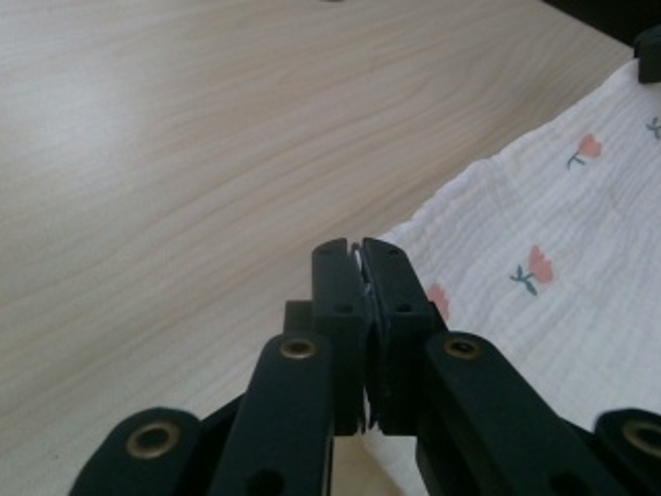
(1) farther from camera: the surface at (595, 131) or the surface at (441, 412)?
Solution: The surface at (595, 131).
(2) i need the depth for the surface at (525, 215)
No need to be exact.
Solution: 22 centimetres.
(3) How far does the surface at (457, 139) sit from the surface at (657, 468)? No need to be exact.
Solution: 26 centimetres.
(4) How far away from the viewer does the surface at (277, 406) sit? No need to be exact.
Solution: 6 centimetres.
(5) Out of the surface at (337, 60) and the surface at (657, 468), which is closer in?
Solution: The surface at (657, 468).
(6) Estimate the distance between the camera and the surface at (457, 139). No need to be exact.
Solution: 29 centimetres.
